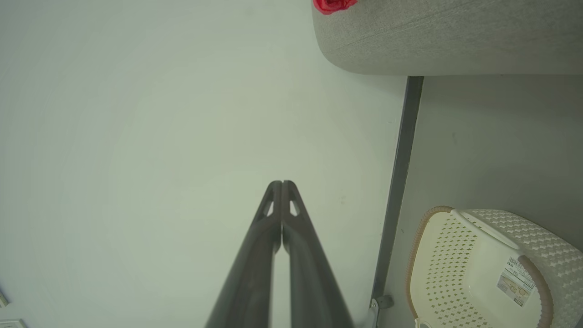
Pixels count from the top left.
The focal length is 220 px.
Input: Can you tell how far the surface at x=402, y=271 is from the camera in millimetres? Leave out the unit.
Output: 786
Input: Let me know the depth of the surface at x=404, y=130. (in millimetres) Leave out the unit.
Output: 642
Input: how much further back is the surface at x=164, y=291 compared to the surface at x=242, y=175
(in millimetres) Leave out the unit.
Output: 113
Input: Straight-line distance, the surface at x=137, y=151 to the surface at x=164, y=291 in millimetres? Leave out the unit.
Output: 482
Input: Is the gap between the camera and the surface at x=202, y=99 smaller than 900 mm?
Output: yep
